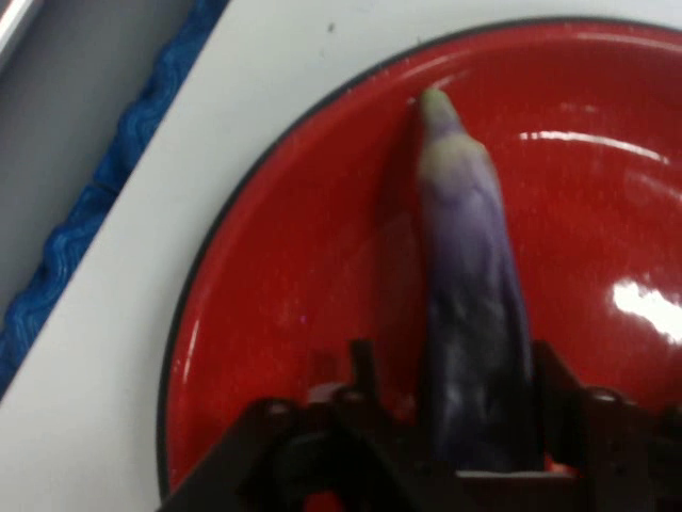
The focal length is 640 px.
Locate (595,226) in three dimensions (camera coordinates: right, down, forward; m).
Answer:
(0.088, -0.010, 0.225)

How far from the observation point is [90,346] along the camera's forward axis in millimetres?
228

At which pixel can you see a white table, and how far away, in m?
[182,181], 0.236 m

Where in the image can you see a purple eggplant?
(474, 320)

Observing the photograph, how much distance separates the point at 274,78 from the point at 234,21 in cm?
2.7

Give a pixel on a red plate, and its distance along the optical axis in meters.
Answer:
[265, 288], 0.219 meters

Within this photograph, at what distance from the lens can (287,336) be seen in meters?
0.221

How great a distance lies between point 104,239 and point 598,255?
174 millimetres

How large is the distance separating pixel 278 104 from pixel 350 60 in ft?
0.103

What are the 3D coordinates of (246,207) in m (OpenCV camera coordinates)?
(-0.031, -0.016, 0.210)

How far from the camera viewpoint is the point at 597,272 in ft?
0.729

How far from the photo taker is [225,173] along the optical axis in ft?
0.775

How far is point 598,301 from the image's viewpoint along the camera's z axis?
22.1cm

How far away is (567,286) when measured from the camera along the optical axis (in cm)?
22.2

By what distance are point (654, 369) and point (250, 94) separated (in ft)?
0.562

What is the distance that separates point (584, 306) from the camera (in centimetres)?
22.1

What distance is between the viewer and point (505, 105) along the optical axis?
0.737 feet
